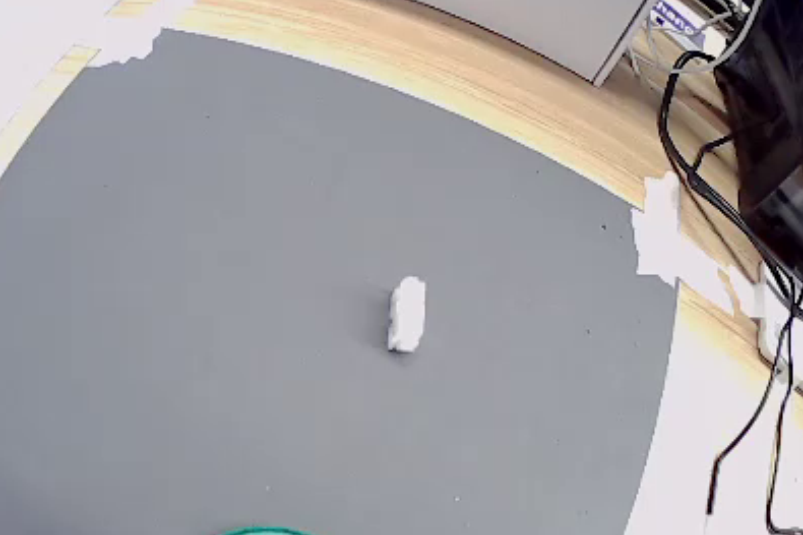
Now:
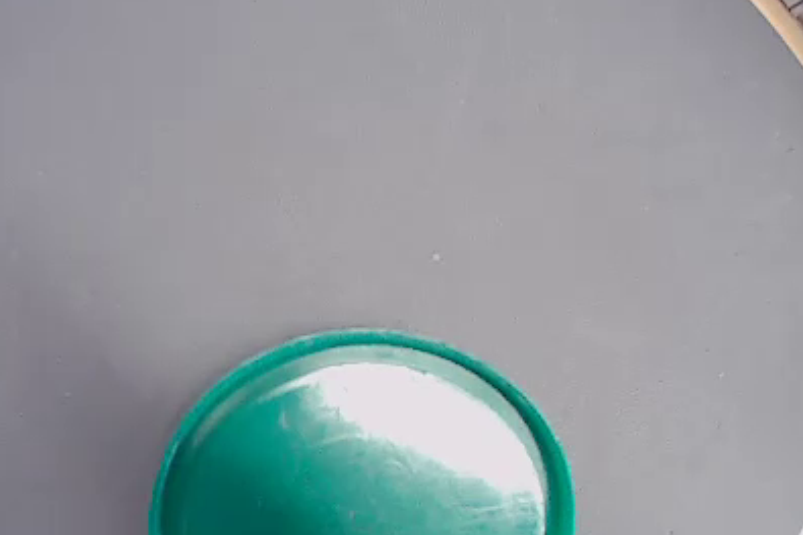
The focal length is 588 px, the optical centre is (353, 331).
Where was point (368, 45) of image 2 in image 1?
[212, 381]
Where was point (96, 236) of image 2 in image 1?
[111, 503]
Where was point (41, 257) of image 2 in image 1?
[85, 514]
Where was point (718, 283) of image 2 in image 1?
[444, 449]
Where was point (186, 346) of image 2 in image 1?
out of view
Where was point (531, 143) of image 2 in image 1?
[305, 416]
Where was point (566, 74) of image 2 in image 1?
[321, 362]
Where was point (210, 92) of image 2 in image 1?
[143, 423]
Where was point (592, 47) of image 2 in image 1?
[338, 331]
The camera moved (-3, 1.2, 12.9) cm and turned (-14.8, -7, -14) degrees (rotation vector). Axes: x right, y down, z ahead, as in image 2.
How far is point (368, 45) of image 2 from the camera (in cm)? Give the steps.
In image 1: (212, 381)
Lens distortion: too large to triangulate
Depth ~ 11.5 cm
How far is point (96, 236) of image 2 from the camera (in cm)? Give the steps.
In image 1: (111, 503)
Lens distortion: too large to triangulate
Depth ~ 11.2 cm
